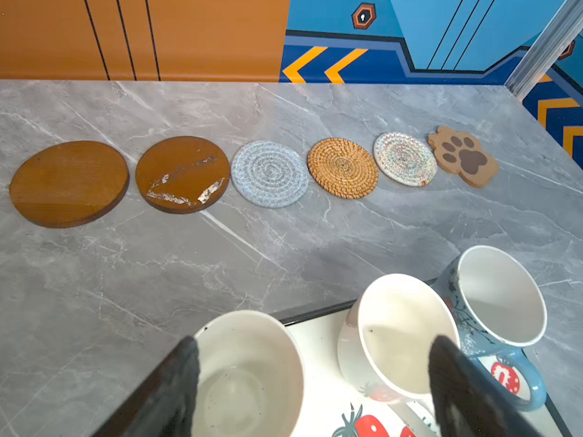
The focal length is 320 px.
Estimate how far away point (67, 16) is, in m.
0.425
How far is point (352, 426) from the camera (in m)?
0.281
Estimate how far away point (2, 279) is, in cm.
29.3
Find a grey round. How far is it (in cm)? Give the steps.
Pixel: (268, 166)
Endpoints: (231, 162), (306, 187)
Apparent size = √((306 - 231)² + (187 - 162)²) = 79 px
True size ≈ 10.5 cm
Distance from the camera = focal length · true size / apparent size = 320 · 10.5 / 79 = 42.5 cm
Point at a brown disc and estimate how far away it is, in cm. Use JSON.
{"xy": [70, 182], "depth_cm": 35.3}
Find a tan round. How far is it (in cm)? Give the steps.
Pixel: (341, 163)
Endpoints: (318, 142), (368, 193)
Apparent size = √((368 - 318)² + (193 - 142)²) = 71 px
True size ≈ 10.5 cm
Distance from the camera = focal length · true size / apparent size = 320 · 10.5 / 71 = 47.3 cm
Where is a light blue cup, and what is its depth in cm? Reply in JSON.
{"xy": [488, 290], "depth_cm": 31.6}
